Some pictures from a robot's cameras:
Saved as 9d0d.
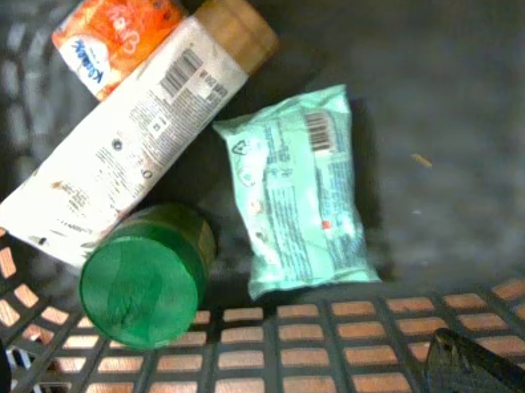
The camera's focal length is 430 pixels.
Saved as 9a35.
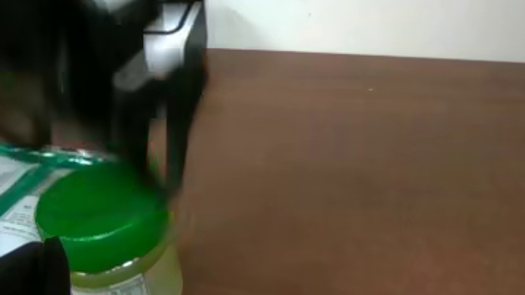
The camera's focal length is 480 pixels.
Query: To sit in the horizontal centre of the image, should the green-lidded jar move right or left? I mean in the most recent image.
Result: Right
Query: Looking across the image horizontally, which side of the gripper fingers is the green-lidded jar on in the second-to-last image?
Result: Left
